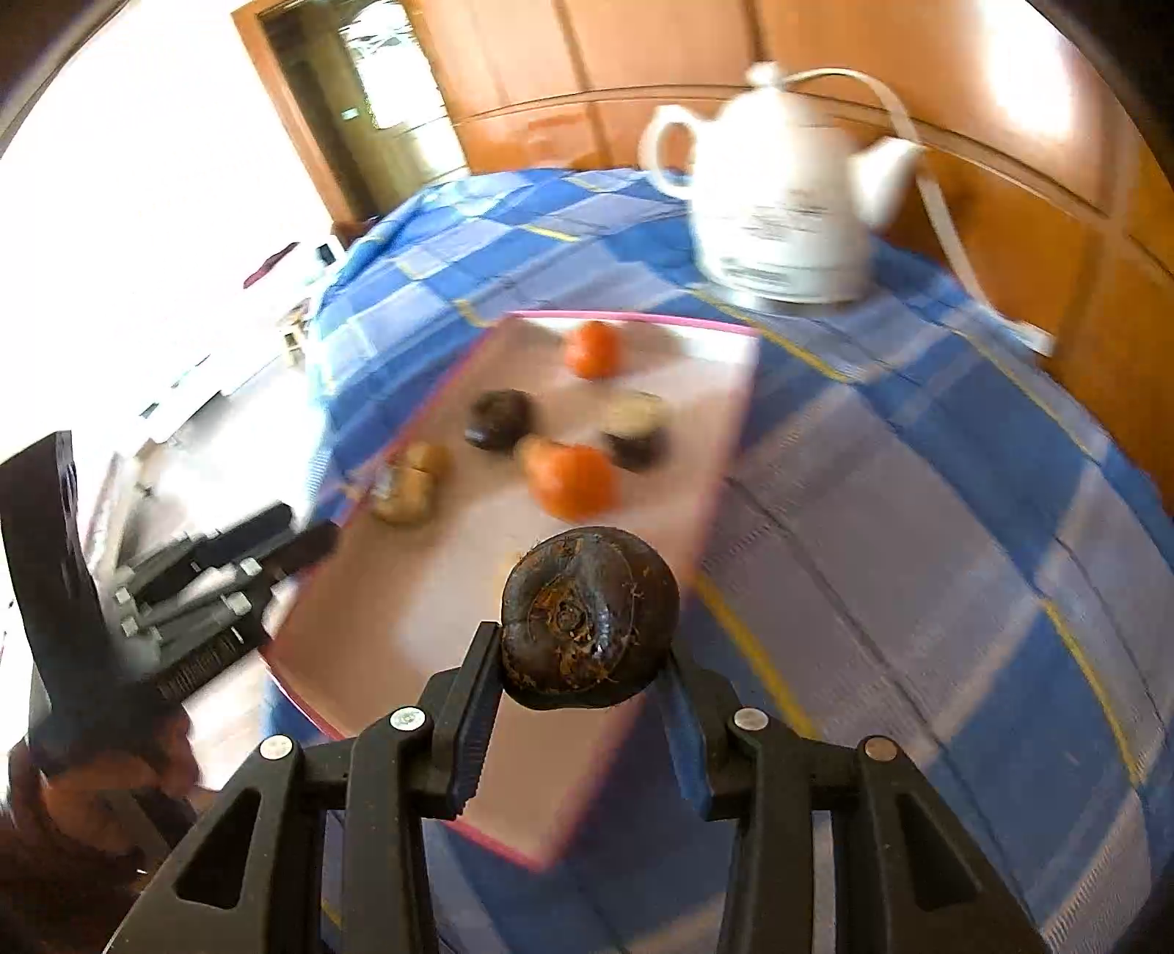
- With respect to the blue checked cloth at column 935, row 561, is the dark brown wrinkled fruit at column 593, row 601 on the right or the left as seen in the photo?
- Left.
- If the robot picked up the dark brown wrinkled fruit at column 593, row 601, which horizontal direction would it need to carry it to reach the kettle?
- Right.
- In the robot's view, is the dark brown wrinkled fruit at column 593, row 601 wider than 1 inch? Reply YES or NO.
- YES.
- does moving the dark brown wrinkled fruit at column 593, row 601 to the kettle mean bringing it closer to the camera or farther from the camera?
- Farther.
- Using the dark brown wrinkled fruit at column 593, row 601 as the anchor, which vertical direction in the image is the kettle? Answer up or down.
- Up.
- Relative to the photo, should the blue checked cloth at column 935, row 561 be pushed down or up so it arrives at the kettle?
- Up.
